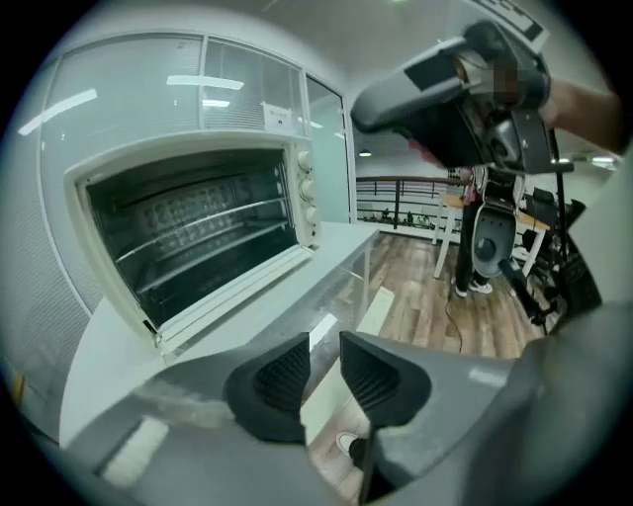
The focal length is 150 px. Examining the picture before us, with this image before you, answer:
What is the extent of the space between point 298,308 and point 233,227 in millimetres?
336

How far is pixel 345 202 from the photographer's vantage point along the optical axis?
7.864 ft

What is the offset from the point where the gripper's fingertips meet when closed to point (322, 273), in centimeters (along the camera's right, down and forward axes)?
(-0.1, -1.9, 17.8)

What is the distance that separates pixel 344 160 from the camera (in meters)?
2.059

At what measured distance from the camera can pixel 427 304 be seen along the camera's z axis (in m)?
1.025

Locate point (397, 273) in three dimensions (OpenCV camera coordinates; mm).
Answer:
(805, 184, 1446)

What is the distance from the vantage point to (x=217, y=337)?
0.163 m

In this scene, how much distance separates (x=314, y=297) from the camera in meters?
0.272

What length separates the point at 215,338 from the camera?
16.0 cm

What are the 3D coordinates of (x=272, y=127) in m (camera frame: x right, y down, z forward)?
(-0.089, -0.243, 0.226)

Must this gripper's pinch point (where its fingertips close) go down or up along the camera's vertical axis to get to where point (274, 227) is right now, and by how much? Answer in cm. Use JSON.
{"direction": "up", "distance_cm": 11.3}

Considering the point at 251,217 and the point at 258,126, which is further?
the point at 251,217

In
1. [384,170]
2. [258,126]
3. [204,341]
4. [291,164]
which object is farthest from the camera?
[384,170]

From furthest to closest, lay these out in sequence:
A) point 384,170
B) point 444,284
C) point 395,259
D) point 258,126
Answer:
point 384,170
point 395,259
point 444,284
point 258,126

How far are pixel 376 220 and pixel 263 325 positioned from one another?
115.99 inches

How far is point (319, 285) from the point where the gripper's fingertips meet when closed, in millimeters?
164

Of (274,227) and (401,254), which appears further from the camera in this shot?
(401,254)

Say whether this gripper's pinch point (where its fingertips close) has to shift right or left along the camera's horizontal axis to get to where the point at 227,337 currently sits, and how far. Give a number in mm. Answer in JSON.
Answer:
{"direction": "left", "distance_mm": 128}

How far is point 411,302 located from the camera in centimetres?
107.5

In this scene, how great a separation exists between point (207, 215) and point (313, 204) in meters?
0.301

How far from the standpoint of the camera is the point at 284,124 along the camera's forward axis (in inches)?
9.83

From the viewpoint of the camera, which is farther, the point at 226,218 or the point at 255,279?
the point at 226,218

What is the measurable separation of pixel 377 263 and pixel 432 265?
0.656 meters

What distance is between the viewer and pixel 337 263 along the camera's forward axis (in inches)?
12.38

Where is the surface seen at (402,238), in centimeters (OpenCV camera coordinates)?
(129.5, -26.6, 216.7)

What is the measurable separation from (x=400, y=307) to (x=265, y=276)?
1141mm

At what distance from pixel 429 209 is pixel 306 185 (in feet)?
9.291
